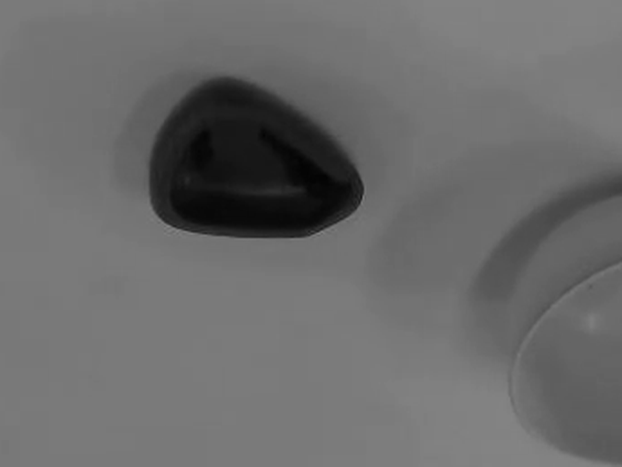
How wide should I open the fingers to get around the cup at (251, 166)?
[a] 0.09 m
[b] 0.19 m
a
